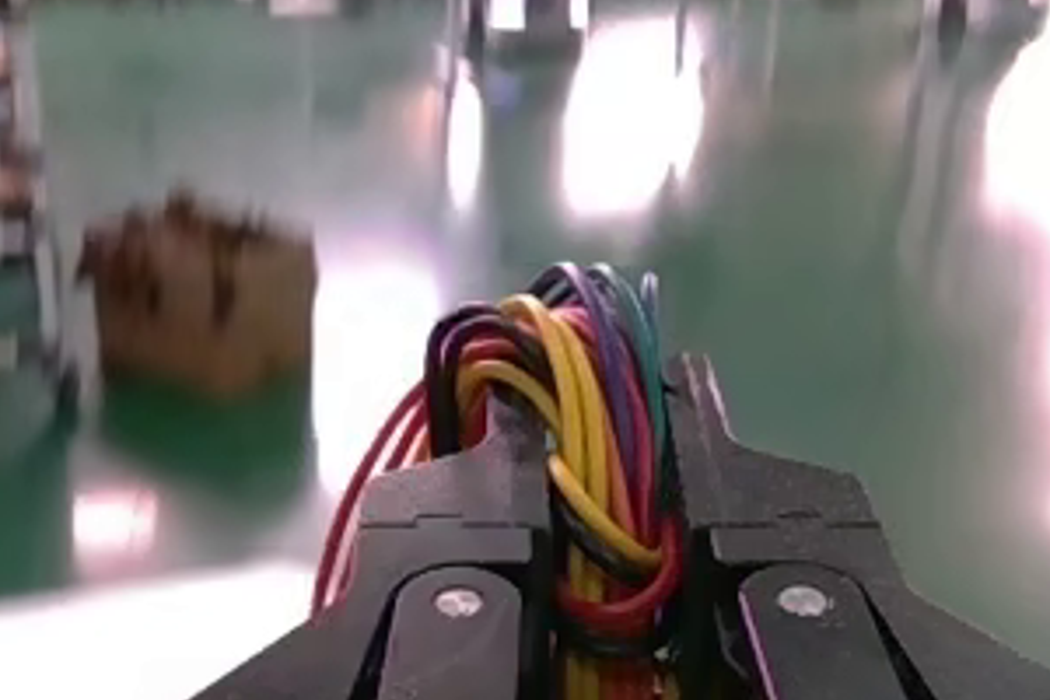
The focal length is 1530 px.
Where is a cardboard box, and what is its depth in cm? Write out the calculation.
Position in the image: (204, 274)
Opposite edges: (94, 286), (314, 305)
Size in the image = sqrt((314 - 94)**2 + (305 - 286)**2) = 221 px
Real size ~ 44.4 cm
Distance from the camera = focal length * real size / size in the image = 1530 * 44.4 / 221 = 307.4 cm
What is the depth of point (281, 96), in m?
5.321
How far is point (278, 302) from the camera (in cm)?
301.6
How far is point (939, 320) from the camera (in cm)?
367.1
